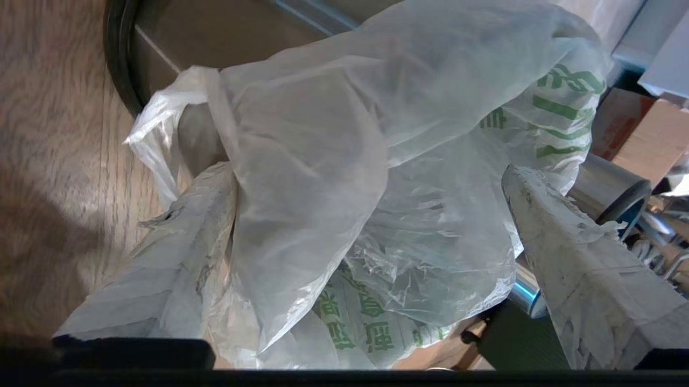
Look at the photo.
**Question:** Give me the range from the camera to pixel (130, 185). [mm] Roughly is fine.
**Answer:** 374 millimeters

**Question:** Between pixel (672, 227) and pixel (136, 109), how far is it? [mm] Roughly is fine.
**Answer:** 1259 millimeters

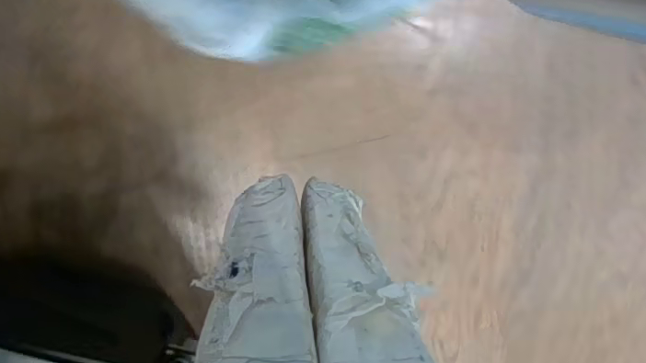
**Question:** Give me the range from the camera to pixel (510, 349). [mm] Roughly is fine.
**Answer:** 849 millimeters

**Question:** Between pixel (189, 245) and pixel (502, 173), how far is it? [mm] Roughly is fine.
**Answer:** 372 millimeters

